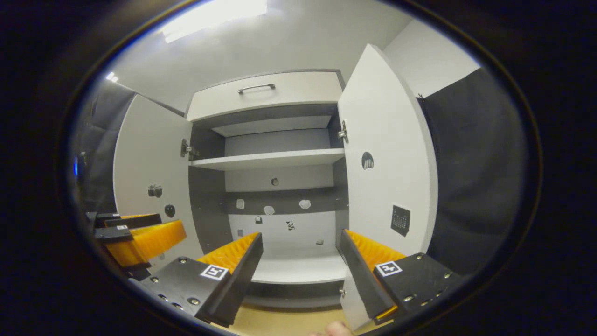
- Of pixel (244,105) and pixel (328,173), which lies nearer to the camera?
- Pixel (244,105)
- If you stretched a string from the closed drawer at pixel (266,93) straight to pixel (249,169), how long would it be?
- ~19.1 centimeters
